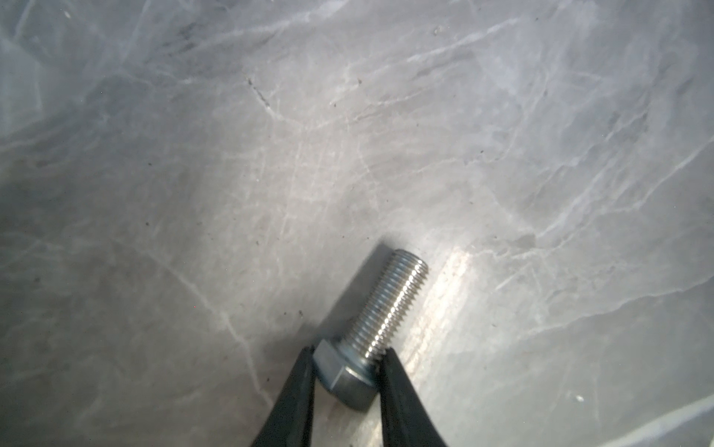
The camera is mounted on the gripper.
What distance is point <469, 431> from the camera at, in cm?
Point <469, 431> sits about 10.2 cm away.
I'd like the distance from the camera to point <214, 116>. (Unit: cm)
9.8 cm, roughly.
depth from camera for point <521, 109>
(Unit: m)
Roughly 0.107 m from the viewpoint.
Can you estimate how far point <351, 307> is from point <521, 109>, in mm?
I get 106 mm.
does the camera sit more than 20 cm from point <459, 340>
Nope.
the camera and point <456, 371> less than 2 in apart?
Nope.
